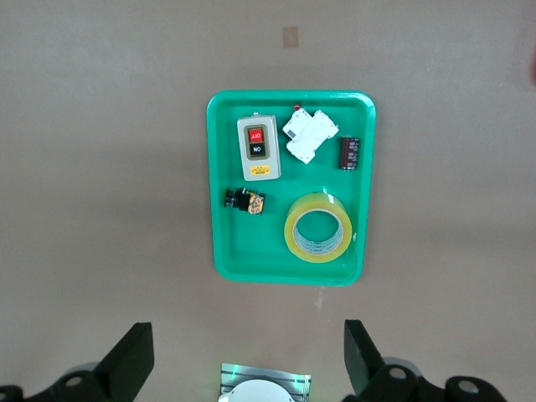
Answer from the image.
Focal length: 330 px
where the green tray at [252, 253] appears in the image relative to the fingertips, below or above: above
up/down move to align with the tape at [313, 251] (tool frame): down 5.1 cm
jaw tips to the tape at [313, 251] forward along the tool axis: 38.4 cm
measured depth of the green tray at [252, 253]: 60.8 cm
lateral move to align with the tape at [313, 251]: right 8.3 cm
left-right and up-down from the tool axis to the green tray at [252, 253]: left 2.4 cm; down 6.7 cm
